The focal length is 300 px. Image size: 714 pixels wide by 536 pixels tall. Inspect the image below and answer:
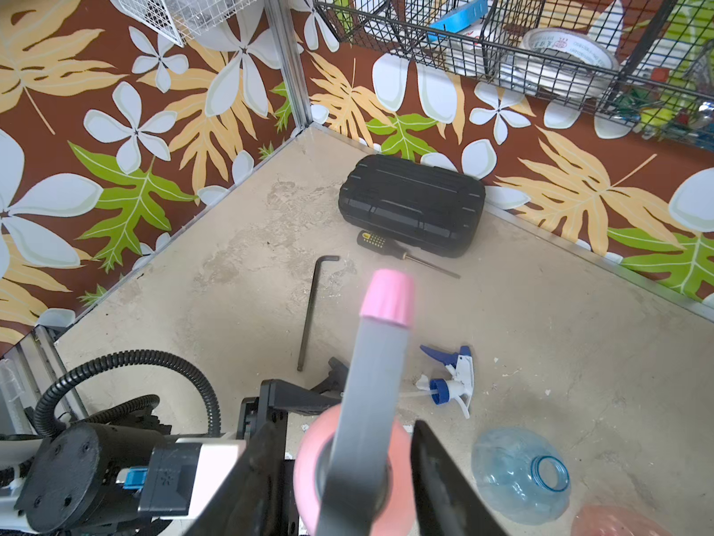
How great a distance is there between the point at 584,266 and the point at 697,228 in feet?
0.425

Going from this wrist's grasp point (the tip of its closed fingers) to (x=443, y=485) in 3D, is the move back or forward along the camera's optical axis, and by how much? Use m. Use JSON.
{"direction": "back", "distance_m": 0.026}

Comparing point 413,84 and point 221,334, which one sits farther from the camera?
point 413,84

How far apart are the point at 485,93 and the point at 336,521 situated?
1.855ft

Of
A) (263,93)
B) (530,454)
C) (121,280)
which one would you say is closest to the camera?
(530,454)

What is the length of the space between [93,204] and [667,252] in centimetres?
95.5

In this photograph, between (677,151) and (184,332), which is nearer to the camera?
(677,151)

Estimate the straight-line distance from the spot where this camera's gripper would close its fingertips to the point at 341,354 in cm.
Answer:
39.1

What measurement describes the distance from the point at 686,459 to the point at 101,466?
1.964 feet

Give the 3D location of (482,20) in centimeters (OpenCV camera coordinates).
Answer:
(14.8, -27.4, 36.5)

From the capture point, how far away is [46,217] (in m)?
0.479

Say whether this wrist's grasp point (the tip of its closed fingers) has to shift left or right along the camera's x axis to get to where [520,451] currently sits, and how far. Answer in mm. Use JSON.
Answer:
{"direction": "right", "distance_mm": 165}

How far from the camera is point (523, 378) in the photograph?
1.446 feet

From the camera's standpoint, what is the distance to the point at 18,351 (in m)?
0.526

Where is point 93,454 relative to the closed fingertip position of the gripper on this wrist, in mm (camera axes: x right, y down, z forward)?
(-163, 60, 86)

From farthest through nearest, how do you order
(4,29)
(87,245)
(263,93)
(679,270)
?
(263,93), (87,245), (679,270), (4,29)

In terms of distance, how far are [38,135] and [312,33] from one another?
51.6 centimetres

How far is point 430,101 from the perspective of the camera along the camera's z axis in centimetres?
56.0

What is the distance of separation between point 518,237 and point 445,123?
23.7cm

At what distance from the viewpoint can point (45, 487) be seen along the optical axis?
0.181m

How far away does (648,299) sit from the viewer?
0.484m

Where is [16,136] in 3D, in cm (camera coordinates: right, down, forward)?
(-49.7, -17.8, 40.8)

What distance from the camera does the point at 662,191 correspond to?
43.0cm

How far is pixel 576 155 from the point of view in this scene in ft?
1.531

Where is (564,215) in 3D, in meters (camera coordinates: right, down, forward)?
(0.358, -0.086, 0.543)

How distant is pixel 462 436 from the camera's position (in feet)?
1.351

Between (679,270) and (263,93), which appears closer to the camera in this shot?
(679,270)
